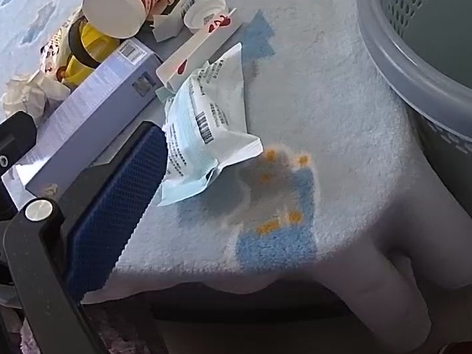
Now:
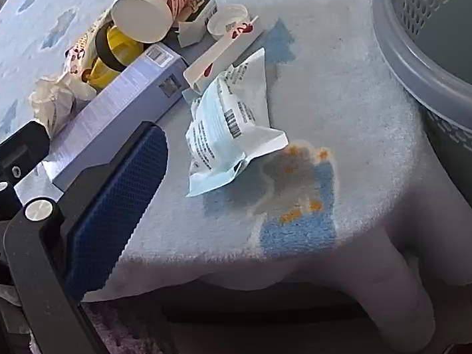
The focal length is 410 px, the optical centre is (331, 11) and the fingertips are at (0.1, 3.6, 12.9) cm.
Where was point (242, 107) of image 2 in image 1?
[214, 110]
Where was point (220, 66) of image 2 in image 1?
[194, 63]
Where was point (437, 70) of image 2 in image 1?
[426, 68]
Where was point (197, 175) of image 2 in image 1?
[169, 182]
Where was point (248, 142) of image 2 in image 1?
[220, 149]
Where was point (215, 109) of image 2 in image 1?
[186, 111]
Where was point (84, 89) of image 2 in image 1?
[56, 89]
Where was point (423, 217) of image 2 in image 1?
[412, 225]
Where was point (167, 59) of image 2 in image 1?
[140, 56]
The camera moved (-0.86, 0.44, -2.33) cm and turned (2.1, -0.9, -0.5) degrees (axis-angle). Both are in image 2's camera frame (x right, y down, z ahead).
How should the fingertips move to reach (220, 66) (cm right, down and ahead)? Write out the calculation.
Same point in image 1: (194, 63)
Lens distortion: too large to triangulate
Depth ≈ 31.0 cm
Right of the camera ≈ -8.7 cm
Down from the camera ≈ 4.3 cm
Offset = (right, down, depth) - fingertips = (-8.7, 4.3, 31.0) - (0.1, 3.6, 12.9) = (-8.8, 0.7, 18.1) cm
Between the fingers? no
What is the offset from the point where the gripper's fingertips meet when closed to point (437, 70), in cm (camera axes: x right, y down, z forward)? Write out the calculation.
Same point in image 1: (426, 68)
Lens distortion: small
Without the rotation = (426, 68) rotated by (-2.1, 0.9, 0.5) degrees = (433, 85)
Disparity in y = 85 - 70 = 15 px
Pixels from centre = 85 - 11 = 74 px
Depth = (focal length · move down - pixels from centre · move ahead) / disparity = (410 · 0.44 - 74 · (-2.33)) / 15 = (180.4 - (-172.42)) / 15 = 352.82 / 15 = 23.5 cm
Right of the camera ≈ 6.3 cm
Down from the camera ≈ 3.4 cm
Offset = (right, down, depth) - fingertips = (6.3, 3.4, 23.5) - (0.1, 3.6, 12.9) = (6.2, -0.2, 10.6) cm
Between the fingers? no
